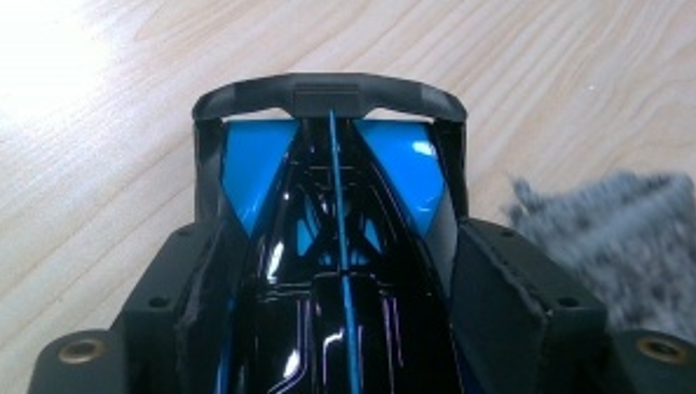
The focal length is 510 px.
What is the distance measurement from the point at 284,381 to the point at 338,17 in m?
0.16

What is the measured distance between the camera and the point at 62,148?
0.498 ft

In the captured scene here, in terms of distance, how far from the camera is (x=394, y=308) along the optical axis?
93 mm

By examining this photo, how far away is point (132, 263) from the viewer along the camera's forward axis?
0.13 m

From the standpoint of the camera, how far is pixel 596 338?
69mm

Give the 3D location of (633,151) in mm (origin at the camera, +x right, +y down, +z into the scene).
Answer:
(95, -15, 183)

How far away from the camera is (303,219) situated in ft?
0.33

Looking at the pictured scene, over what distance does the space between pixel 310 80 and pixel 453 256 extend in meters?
0.06

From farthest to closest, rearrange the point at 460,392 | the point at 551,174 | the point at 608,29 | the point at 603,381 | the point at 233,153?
the point at 608,29, the point at 551,174, the point at 233,153, the point at 460,392, the point at 603,381

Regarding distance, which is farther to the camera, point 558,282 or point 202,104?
point 202,104

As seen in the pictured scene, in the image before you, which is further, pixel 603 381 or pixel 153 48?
pixel 153 48

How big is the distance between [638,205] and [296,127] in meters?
0.11

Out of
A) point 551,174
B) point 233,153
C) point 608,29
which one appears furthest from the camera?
point 608,29

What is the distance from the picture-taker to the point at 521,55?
20.6 centimetres

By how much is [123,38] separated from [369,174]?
12.9cm

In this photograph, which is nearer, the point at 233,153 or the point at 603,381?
the point at 603,381

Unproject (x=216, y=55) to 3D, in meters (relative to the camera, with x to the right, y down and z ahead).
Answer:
(-0.049, -0.052, 0.186)

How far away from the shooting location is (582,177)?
0.17 m

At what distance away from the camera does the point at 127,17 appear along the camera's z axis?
19.2cm

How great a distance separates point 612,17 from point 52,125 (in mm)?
223

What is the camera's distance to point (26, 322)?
119 millimetres

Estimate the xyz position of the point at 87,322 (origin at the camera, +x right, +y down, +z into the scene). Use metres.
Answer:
(-0.066, 0.032, 0.121)

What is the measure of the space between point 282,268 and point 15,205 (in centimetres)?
9.4
